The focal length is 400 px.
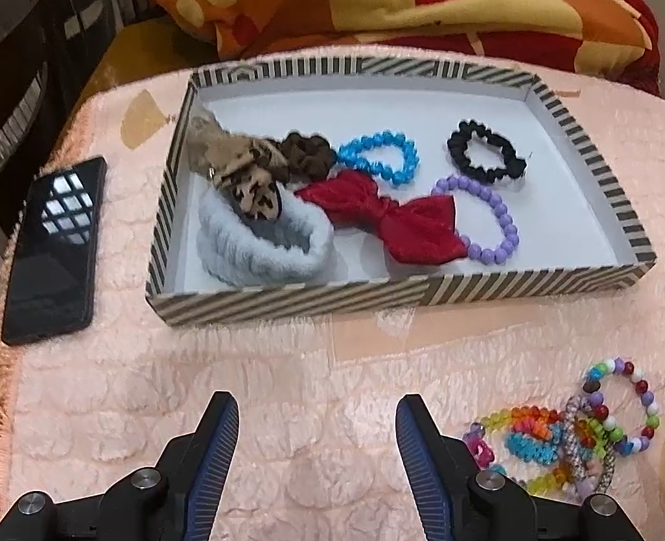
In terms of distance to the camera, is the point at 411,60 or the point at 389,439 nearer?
the point at 389,439

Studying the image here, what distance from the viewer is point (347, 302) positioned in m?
0.209

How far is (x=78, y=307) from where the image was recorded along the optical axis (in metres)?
0.212

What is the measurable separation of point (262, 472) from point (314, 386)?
0.052m

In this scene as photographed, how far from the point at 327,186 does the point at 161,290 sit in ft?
0.392

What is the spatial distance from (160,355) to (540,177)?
309 millimetres

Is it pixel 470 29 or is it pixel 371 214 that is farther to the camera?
pixel 470 29

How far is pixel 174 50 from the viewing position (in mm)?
421

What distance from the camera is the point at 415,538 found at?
158mm

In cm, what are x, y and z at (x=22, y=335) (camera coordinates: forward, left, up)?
(20.0, 20.1, -3.7)

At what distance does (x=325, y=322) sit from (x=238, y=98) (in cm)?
22.9

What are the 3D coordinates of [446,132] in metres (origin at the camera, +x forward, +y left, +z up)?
(0.314, -0.095, 0.117)

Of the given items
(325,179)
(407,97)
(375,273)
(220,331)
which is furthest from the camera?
(407,97)

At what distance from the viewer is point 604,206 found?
0.867 ft

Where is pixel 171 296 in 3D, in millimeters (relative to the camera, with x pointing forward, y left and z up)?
(187, 80, -12)

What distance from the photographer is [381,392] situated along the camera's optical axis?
0.200m

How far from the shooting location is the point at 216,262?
0.700 feet

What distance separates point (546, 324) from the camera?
224mm

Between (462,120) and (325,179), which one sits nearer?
(325,179)

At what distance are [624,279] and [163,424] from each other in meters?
0.306

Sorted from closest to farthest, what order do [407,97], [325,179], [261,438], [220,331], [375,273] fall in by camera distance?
1. [261,438]
2. [220,331]
3. [375,273]
4. [325,179]
5. [407,97]

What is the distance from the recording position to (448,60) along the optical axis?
31.9cm

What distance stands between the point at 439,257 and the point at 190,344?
14.3 cm
